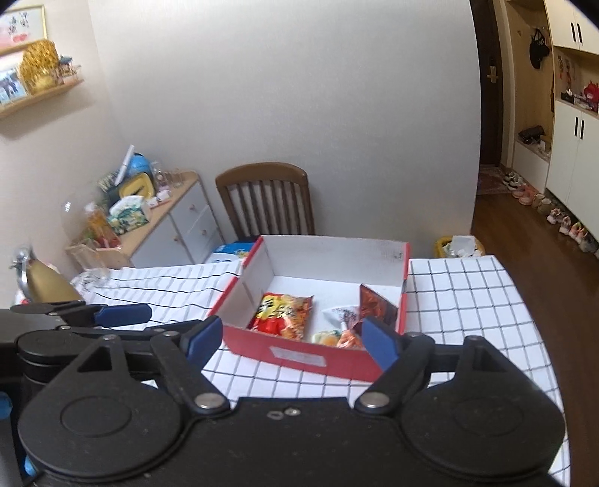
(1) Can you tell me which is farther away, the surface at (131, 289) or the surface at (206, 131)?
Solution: The surface at (206, 131)
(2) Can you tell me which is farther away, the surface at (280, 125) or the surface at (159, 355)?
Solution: The surface at (280, 125)
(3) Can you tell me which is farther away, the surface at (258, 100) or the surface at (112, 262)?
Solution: The surface at (258, 100)
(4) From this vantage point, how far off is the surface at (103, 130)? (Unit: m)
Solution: Roughly 0.977 m
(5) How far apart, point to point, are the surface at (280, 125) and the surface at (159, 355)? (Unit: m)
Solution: Roughly 1.126 m
